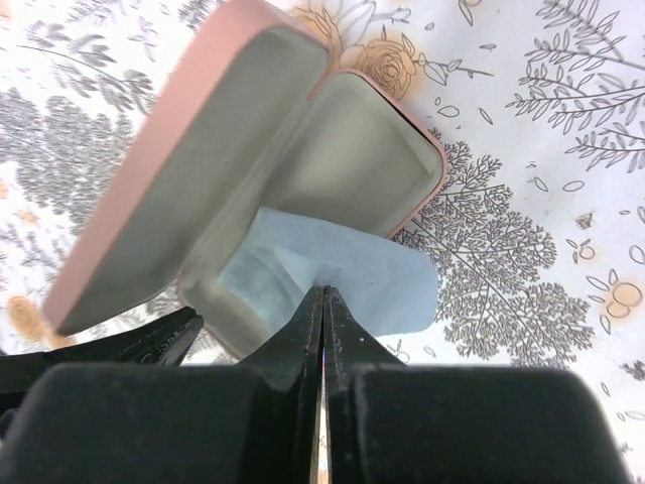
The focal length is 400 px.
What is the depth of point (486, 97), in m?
0.16
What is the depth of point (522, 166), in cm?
16.6
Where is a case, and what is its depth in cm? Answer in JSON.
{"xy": [249, 128], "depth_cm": 15.6}
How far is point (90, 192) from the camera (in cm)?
25.2
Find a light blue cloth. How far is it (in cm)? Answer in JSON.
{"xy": [289, 252], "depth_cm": 18.4}
